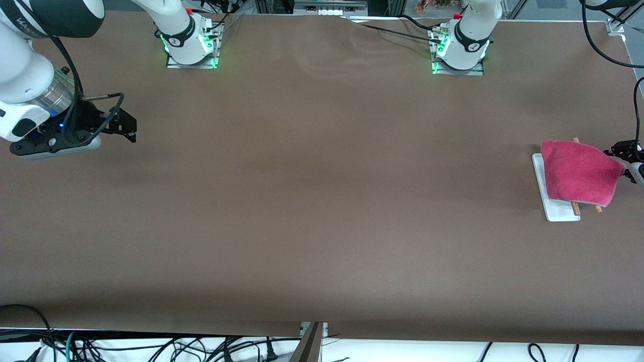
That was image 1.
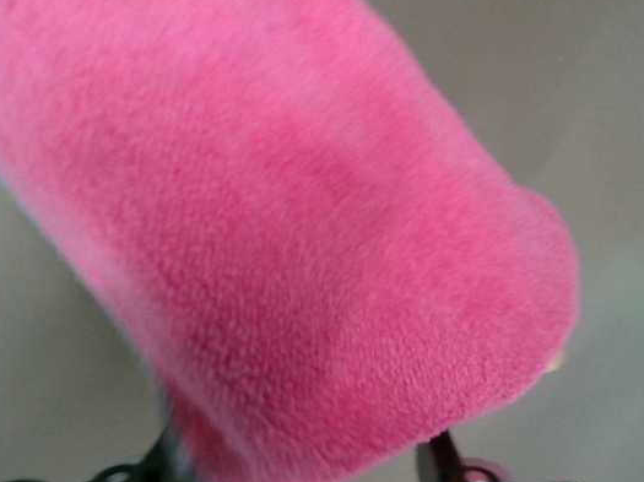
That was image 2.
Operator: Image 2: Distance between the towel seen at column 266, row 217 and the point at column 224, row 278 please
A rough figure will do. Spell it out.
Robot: Two centimetres
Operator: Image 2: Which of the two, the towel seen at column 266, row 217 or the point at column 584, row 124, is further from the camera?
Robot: The point at column 584, row 124
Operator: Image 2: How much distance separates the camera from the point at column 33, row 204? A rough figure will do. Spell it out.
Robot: Fifteen centimetres
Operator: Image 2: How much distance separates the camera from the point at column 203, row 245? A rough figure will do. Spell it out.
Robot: Fourteen centimetres
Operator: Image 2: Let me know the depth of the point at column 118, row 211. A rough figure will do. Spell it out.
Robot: Fourteen centimetres
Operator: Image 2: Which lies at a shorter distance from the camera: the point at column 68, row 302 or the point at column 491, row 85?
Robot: The point at column 68, row 302
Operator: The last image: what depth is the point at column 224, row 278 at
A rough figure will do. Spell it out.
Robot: Fourteen centimetres
